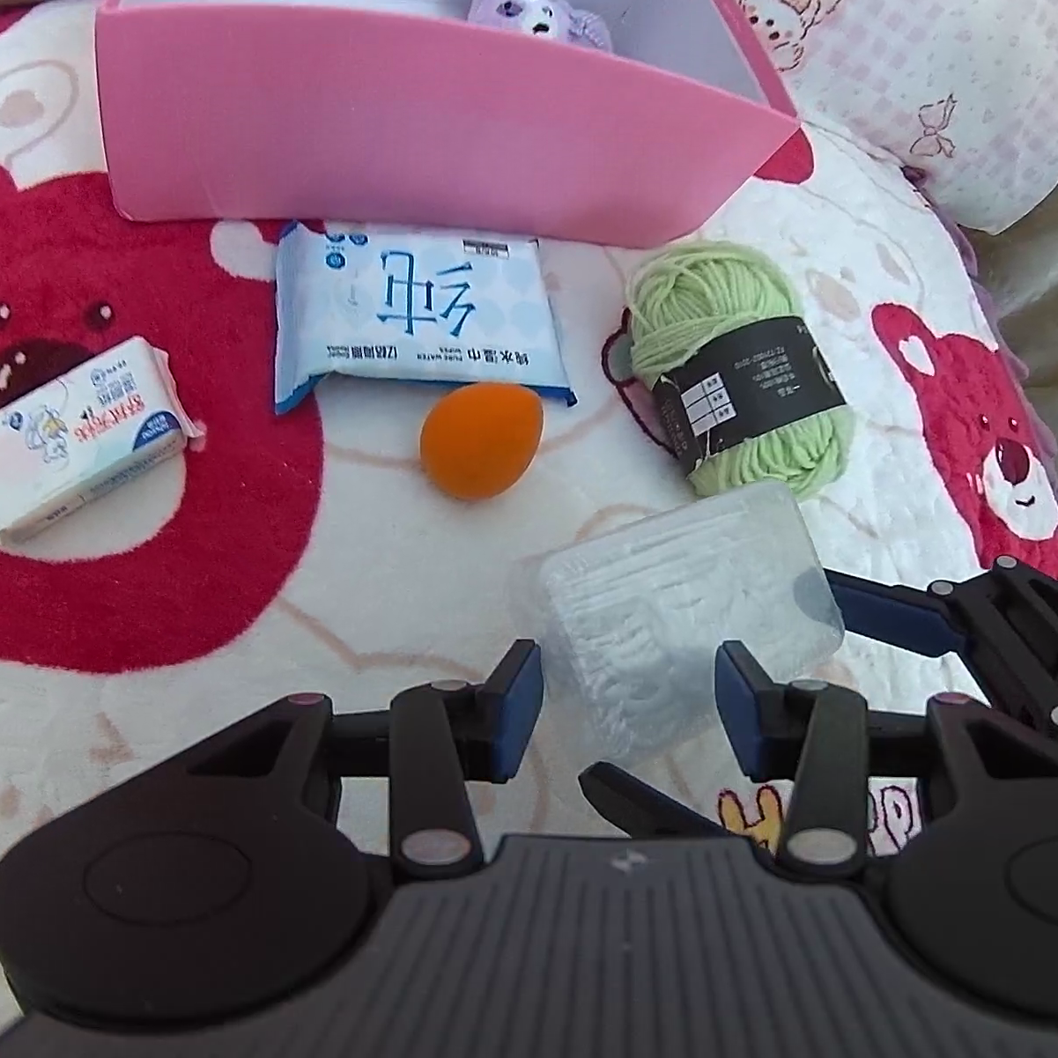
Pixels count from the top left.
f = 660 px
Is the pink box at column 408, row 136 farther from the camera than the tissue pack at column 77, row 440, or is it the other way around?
the pink box
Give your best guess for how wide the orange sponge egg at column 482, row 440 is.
4.3 centimeters
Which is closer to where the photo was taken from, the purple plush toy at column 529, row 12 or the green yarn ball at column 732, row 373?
the green yarn ball
